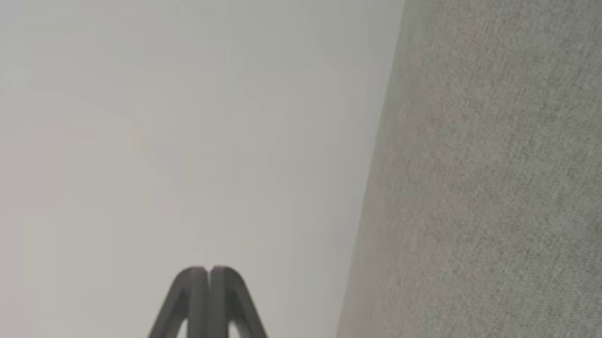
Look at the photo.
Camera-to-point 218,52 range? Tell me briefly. Close to 53.6 centimeters.
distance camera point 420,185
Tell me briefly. It's about 31.3 centimeters away.
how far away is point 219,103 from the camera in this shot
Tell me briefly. The camera is 55.9 centimeters from point 219,103.
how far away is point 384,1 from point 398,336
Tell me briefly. The distance is about 33.3 centimeters.
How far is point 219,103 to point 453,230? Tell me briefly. Somewhere around 33.6 centimeters.
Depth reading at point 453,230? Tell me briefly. Roughly 27.3 centimeters from the viewpoint.
